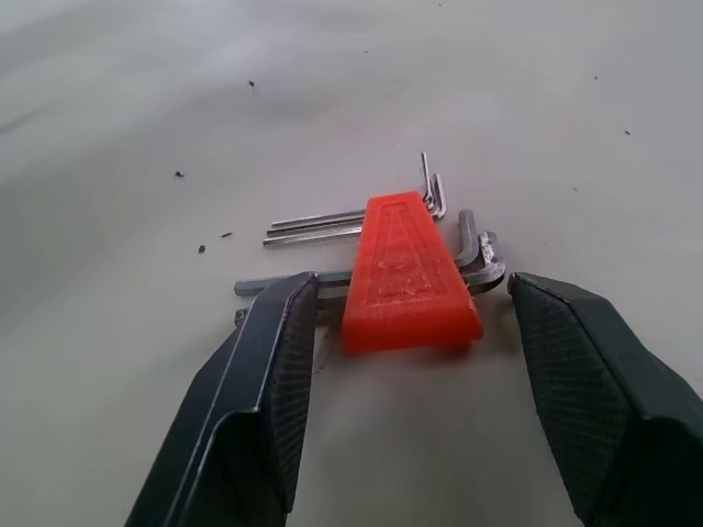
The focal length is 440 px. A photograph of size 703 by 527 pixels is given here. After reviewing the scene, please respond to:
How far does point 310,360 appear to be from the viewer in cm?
9.3

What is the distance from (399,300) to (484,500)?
0.040 meters

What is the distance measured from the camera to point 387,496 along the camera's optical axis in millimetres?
81

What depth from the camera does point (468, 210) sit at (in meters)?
0.125

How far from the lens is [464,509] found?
77 mm

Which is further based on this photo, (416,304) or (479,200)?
(479,200)

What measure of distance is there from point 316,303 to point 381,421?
0.030 m

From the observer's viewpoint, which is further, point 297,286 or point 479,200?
point 479,200

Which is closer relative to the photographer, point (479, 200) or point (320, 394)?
point (320, 394)

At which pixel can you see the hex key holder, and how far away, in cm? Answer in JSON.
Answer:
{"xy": [410, 276], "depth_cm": 9.8}

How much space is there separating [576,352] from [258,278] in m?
0.081

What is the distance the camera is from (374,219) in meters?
0.117

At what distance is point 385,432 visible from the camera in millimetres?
89

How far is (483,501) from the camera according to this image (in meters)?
0.078

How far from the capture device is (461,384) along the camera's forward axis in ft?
0.311

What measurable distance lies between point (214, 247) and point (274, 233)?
0.060 ft

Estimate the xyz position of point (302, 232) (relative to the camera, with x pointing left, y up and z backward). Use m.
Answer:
(0.013, 0.009, -0.131)

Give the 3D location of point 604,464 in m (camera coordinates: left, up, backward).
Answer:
(-0.037, -0.029, -0.062)
